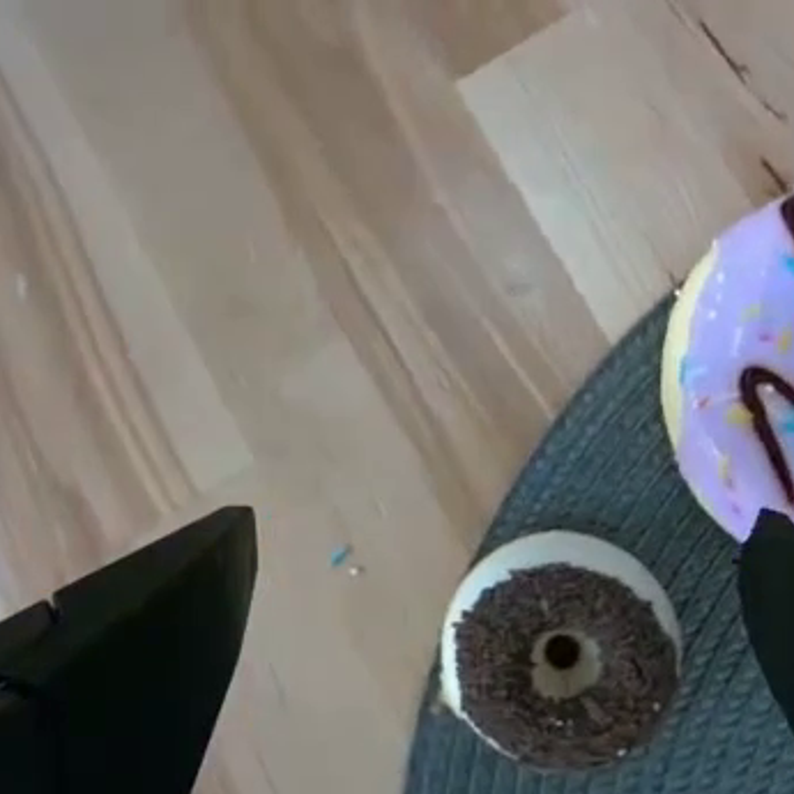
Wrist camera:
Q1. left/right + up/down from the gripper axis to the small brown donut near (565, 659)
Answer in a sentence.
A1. To line the gripper up with the small brown donut near (565, 659) in its own frame, it should move 0.015 metres right and 0.042 metres down.

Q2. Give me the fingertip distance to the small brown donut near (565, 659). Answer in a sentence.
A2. The separation between the fingertips and the small brown donut near (565, 659) measures 0.053 metres.

